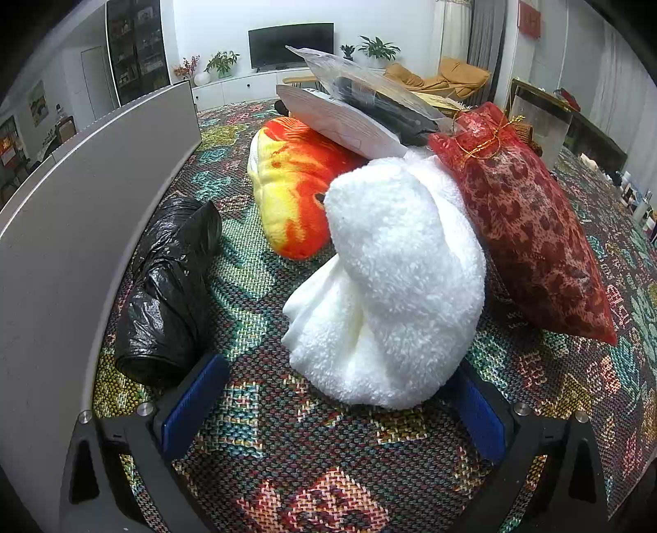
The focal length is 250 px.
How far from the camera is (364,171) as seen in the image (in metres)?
0.068

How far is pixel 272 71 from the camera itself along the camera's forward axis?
1932mm

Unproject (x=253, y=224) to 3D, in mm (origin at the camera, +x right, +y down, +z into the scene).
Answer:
(-56, -41, 173)

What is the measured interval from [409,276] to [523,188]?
0.245 feet

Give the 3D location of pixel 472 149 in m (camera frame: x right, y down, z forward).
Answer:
(0.065, -0.061, 0.092)

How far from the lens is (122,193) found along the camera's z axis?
0.460ft

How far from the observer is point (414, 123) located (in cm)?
12.0

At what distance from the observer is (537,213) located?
3.05 inches

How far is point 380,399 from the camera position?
0.084 meters

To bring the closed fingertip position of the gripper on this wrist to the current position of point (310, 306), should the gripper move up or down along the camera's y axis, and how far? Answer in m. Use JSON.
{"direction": "up", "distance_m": 0.026}

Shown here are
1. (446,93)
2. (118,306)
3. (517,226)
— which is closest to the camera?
(517,226)

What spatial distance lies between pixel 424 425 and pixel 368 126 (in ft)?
0.521

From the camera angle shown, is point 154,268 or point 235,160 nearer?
point 154,268

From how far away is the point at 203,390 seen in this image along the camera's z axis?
0.084m

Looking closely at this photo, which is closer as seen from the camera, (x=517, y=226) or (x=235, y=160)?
(x=517, y=226)

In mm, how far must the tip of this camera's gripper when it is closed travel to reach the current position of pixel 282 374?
31

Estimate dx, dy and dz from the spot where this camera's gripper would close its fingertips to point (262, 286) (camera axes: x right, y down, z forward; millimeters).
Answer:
(-39, -32, 10)

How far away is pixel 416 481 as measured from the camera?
0.080 meters

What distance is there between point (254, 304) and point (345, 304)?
6.6cm

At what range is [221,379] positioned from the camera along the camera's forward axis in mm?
101

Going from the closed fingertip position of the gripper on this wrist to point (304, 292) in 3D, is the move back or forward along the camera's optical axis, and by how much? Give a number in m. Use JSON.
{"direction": "back", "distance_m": 0.030}

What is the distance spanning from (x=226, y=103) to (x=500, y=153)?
120.38 inches

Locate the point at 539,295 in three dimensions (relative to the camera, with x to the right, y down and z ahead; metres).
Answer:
(0.093, 0.006, 0.086)

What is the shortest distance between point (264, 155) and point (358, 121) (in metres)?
0.058

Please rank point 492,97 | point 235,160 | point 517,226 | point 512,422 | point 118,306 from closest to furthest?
point 512,422 → point 517,226 → point 118,306 → point 235,160 → point 492,97

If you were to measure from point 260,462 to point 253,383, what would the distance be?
37mm

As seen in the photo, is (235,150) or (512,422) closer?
(512,422)
